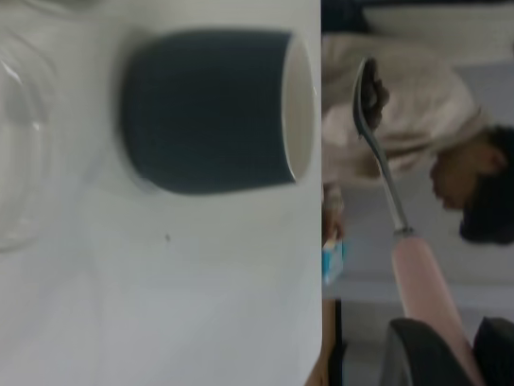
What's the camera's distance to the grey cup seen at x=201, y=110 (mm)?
~283 mm

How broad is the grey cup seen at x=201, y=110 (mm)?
~111 mm

